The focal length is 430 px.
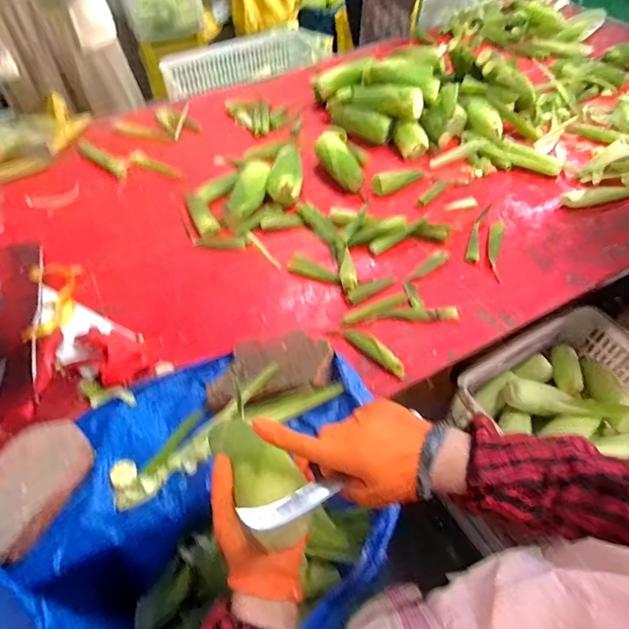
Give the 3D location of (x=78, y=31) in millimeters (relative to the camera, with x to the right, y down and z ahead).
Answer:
(-784, -939, 1439)

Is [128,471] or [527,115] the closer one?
[128,471]

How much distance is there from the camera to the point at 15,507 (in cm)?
58.8

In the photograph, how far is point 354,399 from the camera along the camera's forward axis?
684mm

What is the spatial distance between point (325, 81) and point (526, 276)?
0.843 m

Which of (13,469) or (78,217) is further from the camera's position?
(78,217)

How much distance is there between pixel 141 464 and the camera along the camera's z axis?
648 mm

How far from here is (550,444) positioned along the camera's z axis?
0.379 metres

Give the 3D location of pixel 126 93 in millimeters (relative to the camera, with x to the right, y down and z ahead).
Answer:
(-724, -849, 1669)

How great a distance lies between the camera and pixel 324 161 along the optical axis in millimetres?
1112

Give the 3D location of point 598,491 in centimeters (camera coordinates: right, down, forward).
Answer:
(22.3, 13.9, 34.3)

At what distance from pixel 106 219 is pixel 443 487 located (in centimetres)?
96.7

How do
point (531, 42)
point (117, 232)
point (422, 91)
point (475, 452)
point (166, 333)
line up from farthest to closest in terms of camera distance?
point (531, 42) → point (422, 91) → point (117, 232) → point (166, 333) → point (475, 452)

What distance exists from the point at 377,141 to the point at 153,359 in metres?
0.841

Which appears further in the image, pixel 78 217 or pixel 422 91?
pixel 422 91

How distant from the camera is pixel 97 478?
24.80 inches

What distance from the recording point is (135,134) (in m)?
1.248

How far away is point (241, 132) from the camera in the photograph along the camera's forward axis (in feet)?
4.131

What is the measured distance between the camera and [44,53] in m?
1.461

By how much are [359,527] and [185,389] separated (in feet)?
1.218

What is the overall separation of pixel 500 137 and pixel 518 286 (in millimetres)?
548

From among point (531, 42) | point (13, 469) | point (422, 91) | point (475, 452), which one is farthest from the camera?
point (531, 42)

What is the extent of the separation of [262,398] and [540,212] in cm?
77.8
